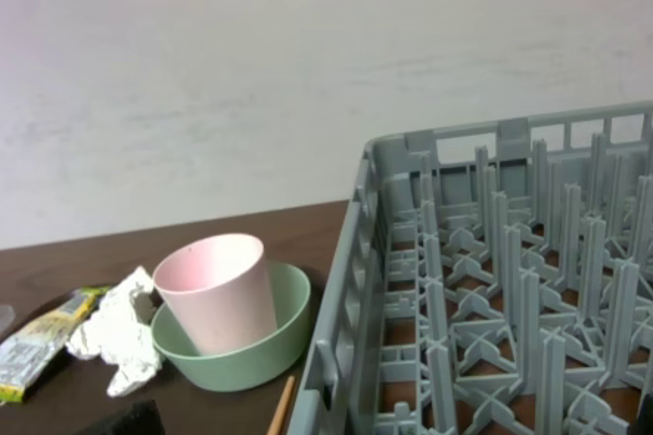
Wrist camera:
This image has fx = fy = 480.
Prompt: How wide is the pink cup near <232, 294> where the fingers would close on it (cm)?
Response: 6.4 cm

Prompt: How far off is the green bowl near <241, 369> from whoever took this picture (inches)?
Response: 12.5 in

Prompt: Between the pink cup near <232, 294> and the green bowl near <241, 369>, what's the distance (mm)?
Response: 53 mm

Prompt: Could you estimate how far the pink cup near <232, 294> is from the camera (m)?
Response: 0.305 m

